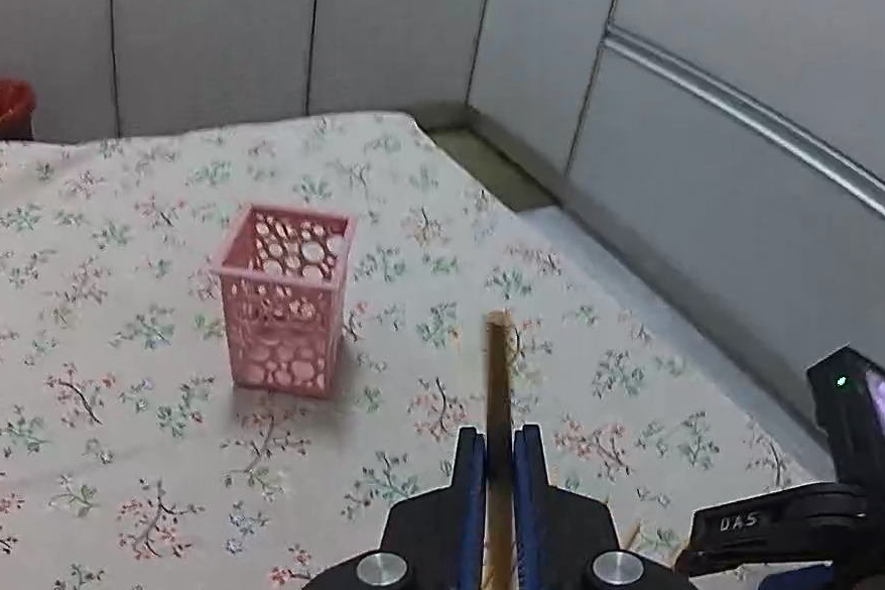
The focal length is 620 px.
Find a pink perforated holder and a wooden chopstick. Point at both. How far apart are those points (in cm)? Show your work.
Pink perforated holder: pixel (287, 299), depth ~ 34.6 cm
Wooden chopstick: pixel (499, 377), depth ~ 13.0 cm
Gap in the image plane ~ 12.5 cm
Depth gap = 34.6 - 13.0 = 21.6 cm
Straight-line distance = sqrt(gap in the image plane**2 + depth gap**2) = sqrt(12.5**2 + 21.6**2) = 25.0 cm
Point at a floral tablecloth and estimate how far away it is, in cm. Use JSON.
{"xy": [38, 438], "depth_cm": 31.2}
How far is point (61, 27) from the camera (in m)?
0.811
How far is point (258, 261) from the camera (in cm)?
40.0
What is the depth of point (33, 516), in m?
0.273
